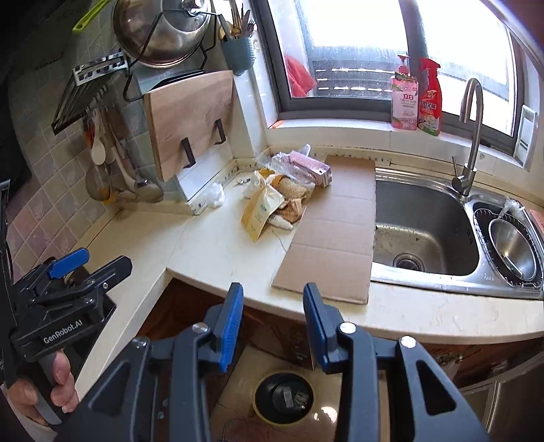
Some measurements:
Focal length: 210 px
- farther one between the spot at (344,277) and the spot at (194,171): spot at (194,171)
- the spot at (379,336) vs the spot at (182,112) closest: spot at (379,336)
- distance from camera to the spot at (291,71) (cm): 65.9
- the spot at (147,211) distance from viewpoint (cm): 66.7
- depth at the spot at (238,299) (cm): 10.7
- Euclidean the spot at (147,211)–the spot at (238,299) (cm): 72.5
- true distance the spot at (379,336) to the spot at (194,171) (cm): 60.7
